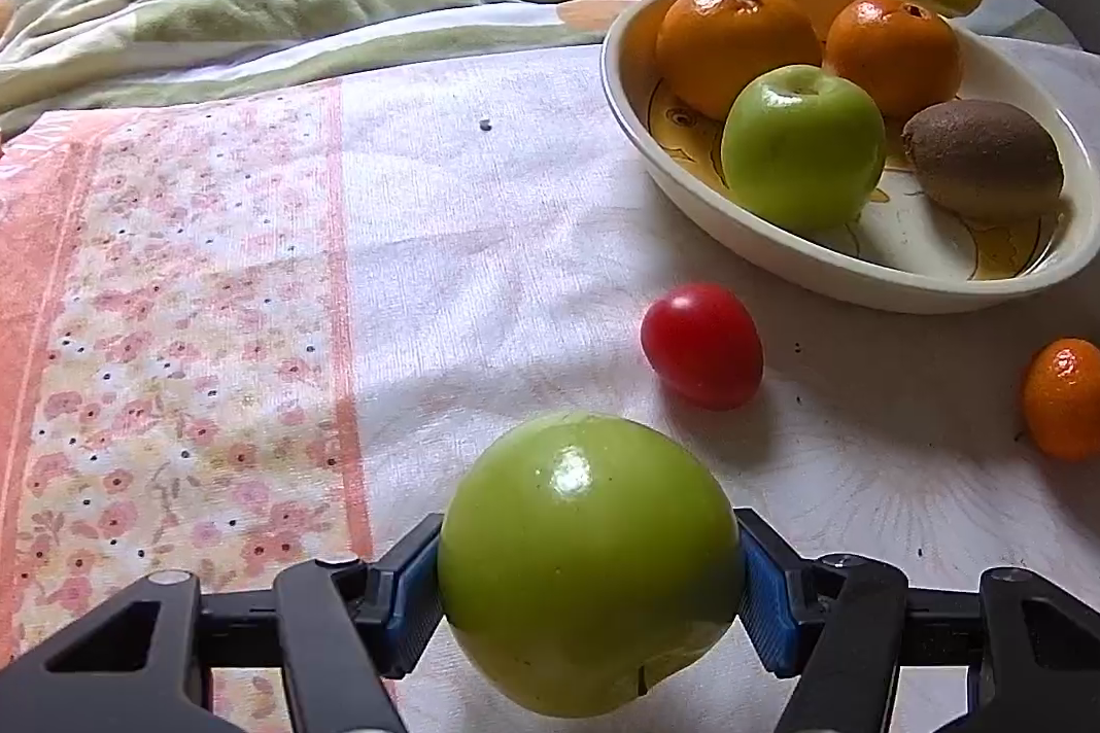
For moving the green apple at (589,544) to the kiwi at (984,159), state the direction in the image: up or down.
Up.
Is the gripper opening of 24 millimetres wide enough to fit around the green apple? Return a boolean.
False
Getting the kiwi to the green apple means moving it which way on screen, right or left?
Left.
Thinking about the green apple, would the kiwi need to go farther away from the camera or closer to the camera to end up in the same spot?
Closer.
